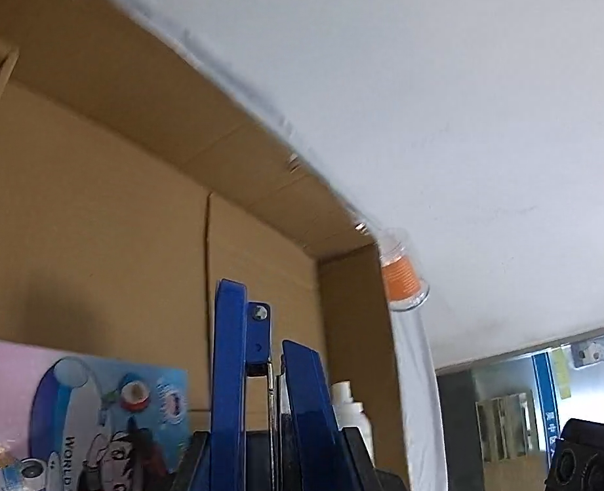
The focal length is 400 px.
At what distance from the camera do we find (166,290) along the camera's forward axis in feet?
0.783

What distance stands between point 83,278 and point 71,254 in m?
0.015

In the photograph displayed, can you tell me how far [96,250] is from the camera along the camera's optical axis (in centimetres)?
20.1

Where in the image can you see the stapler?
(229, 437)

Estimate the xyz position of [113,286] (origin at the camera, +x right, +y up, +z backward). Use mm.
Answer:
(-103, -20, -205)

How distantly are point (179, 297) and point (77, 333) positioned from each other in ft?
0.267

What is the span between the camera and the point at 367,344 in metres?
0.382

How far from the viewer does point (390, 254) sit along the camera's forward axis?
0.610 m

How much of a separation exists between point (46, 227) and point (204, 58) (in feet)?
0.787

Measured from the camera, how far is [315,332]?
390 millimetres

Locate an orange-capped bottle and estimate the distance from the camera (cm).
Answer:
(398, 281), 60.8 cm

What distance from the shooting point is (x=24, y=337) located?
14.6cm

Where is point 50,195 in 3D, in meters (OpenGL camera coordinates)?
(-0.131, 0.033, -0.184)

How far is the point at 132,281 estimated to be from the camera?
0.714 ft

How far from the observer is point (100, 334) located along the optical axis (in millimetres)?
186

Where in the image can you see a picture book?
(46, 437)

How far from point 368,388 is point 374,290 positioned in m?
0.099
